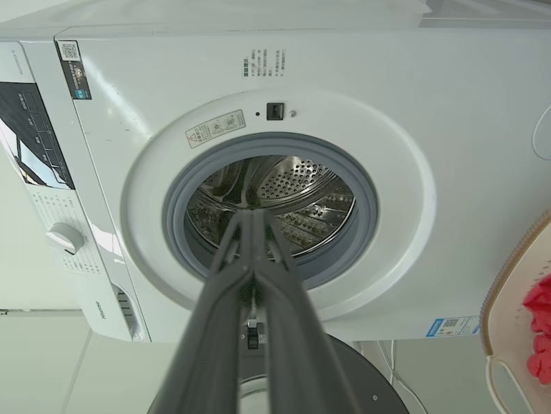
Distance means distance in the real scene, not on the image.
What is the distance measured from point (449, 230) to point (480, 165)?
12.0 centimetres

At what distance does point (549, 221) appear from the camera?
445 millimetres

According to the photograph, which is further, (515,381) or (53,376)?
(53,376)

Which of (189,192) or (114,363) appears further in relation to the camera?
(114,363)

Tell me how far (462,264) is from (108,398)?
4.107 ft

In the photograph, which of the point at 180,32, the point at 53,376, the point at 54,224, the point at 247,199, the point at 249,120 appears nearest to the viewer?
the point at 180,32

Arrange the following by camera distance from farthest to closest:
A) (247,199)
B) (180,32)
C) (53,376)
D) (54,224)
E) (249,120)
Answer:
(53,376)
(247,199)
(54,224)
(249,120)
(180,32)

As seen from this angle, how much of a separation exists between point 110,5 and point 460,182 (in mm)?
602

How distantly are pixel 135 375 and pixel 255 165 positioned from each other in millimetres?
973

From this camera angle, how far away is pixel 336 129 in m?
0.454

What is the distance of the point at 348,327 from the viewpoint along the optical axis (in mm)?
711

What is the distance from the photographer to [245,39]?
35.8cm

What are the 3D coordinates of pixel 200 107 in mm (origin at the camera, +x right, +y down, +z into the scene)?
(-94, -123, 412)

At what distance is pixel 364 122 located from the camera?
1.468 ft

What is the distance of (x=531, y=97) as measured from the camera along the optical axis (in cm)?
43.5

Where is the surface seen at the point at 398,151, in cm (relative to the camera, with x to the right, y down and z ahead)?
(16.6, -7.7, 48.2)

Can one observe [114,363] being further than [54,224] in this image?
Yes

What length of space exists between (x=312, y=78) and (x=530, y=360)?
49.2 centimetres

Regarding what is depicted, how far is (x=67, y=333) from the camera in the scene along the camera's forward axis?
1377mm

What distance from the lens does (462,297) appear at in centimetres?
67.6

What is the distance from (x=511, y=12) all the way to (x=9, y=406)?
1755 mm

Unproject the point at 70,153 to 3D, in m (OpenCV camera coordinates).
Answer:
(-0.275, -0.072, 0.433)

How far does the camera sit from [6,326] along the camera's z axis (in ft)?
4.522
